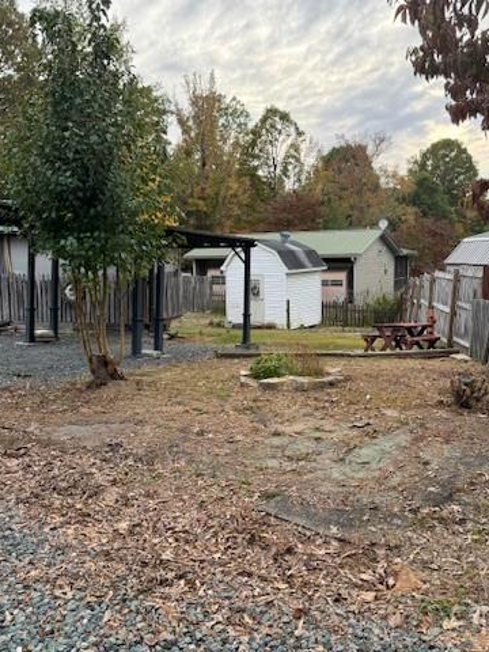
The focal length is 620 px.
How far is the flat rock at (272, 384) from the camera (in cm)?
769.1
